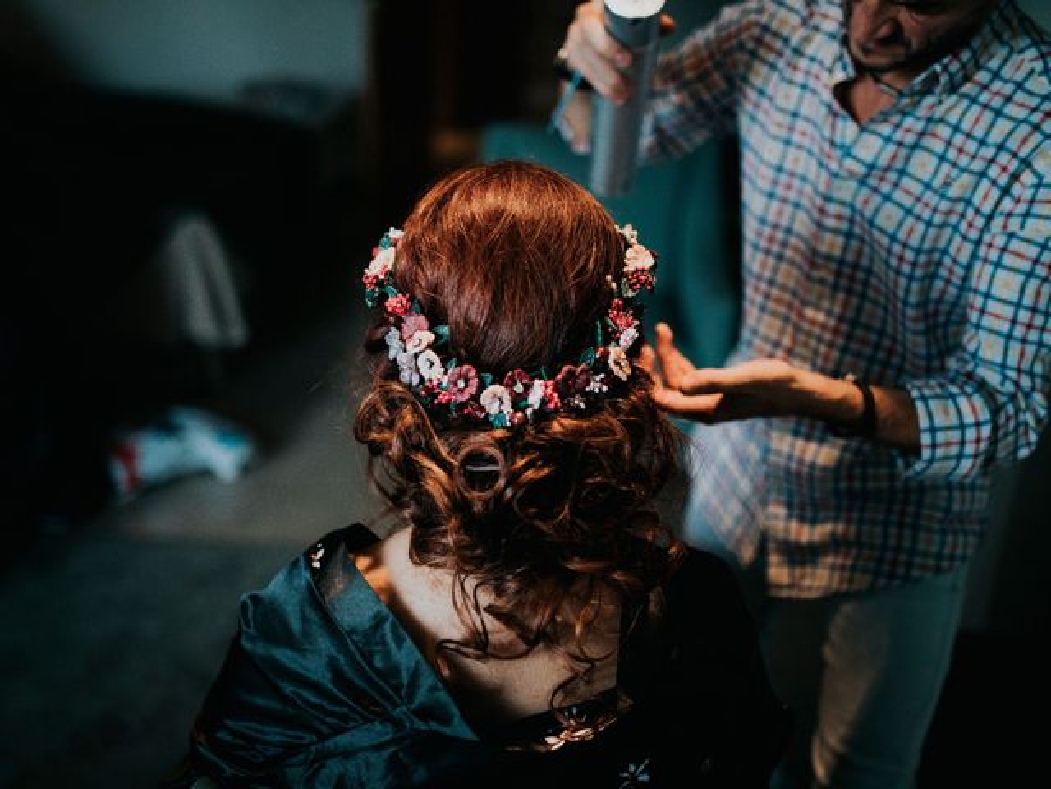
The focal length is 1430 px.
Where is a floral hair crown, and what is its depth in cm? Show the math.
Location: (516, 383)
Opposite edges: (388, 350), (637, 341)
Span in pixels = sqrt((637 - 388)^2 + (350 - 341)^2) = 249 px
Actual span: about 16.5 cm
Distance from the camera = focal length * actual span / span in pixels = 1430 * 16.5 / 249 = 94.8 cm
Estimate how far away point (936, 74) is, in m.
1.09
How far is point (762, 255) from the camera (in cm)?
124.8
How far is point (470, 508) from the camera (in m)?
0.95
